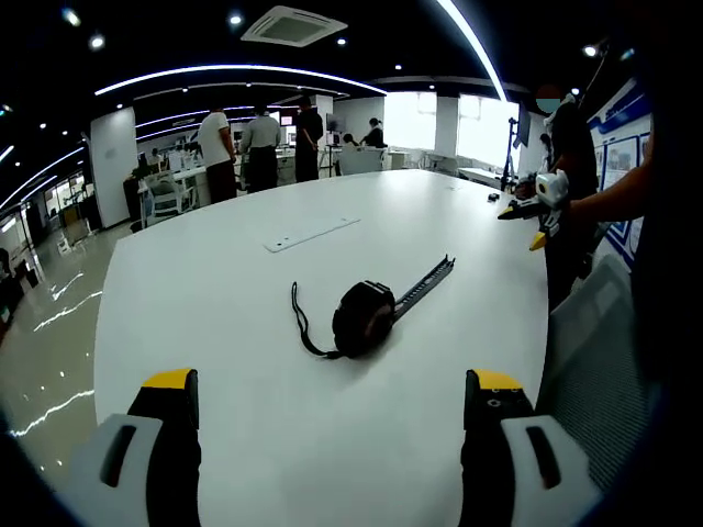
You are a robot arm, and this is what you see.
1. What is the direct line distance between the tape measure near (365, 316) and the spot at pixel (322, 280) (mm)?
182
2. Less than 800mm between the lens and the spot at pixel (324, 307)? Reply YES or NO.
YES
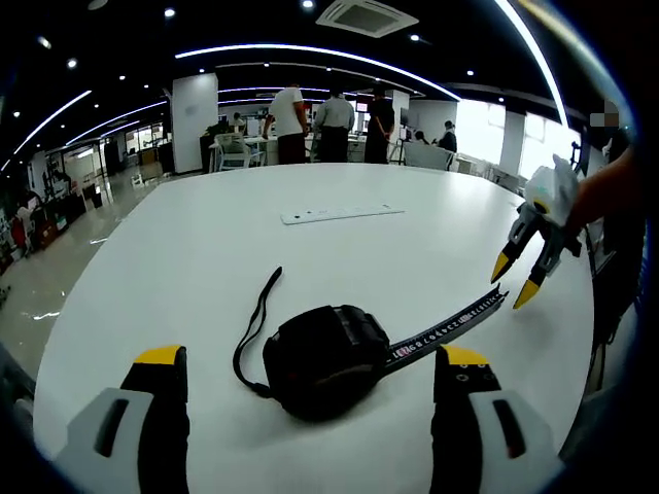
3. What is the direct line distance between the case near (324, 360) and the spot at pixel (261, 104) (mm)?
7152
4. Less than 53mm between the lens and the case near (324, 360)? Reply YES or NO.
NO
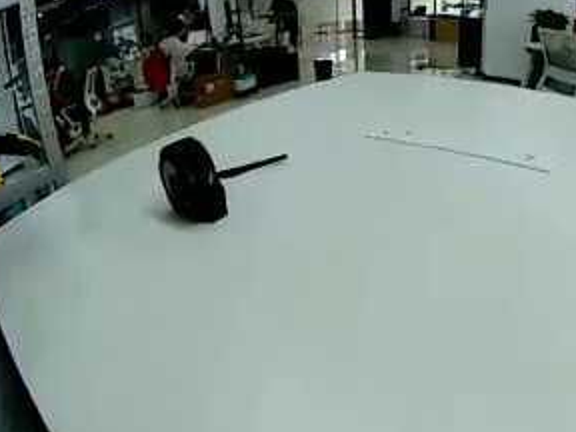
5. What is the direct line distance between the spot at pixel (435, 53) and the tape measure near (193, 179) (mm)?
6088
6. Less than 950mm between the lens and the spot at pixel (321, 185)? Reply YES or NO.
YES
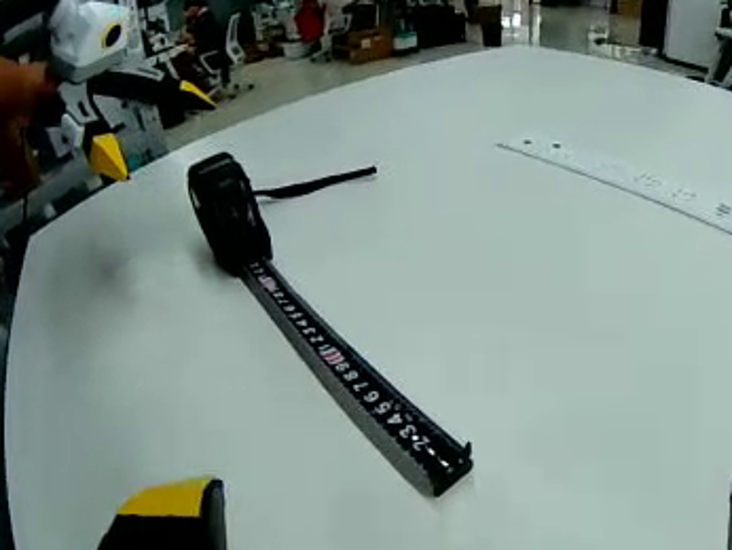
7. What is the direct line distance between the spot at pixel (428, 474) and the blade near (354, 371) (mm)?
77
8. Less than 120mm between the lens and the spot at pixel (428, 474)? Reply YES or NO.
NO
